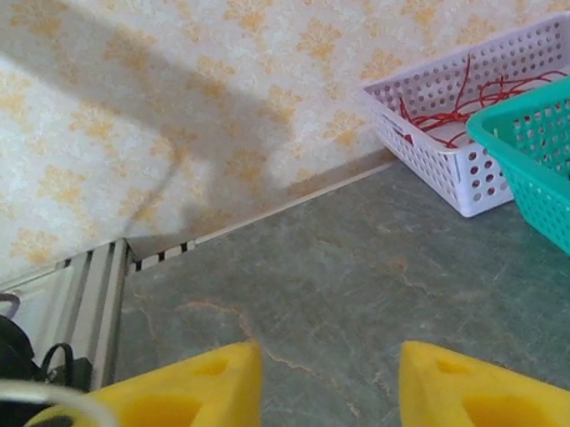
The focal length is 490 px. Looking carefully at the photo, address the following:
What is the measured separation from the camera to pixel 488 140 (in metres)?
0.37

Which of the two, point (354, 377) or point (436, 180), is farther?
point (436, 180)

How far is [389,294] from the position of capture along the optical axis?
0.42m

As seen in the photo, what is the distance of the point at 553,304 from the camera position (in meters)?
0.35

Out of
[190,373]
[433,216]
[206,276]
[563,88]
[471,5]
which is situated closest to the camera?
[190,373]

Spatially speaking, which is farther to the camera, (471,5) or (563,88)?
(471,5)

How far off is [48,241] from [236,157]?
0.852 feet

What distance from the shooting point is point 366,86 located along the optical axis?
0.62 metres

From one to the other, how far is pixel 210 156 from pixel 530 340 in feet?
1.43

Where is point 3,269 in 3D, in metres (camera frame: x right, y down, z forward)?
(-0.354, 0.069, 0.653)

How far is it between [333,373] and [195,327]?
0.15 meters

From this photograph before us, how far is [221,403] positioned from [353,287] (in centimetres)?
38.1

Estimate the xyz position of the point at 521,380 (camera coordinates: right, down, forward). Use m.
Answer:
(0.036, 0.026, 0.073)

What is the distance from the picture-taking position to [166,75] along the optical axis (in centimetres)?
57.9

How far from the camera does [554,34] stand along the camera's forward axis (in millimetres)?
640

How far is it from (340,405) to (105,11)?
1.520ft

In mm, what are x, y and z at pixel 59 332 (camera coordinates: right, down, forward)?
(-230, 122, 530)

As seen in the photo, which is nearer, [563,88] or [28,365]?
[28,365]

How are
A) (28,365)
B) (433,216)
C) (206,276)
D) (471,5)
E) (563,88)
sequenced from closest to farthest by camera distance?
(28,365) < (563,88) < (433,216) < (206,276) < (471,5)

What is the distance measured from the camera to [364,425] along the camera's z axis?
0.33 m

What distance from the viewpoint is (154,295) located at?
533 millimetres

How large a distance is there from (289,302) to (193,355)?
0.09 m

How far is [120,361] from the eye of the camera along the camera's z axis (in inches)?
18.27
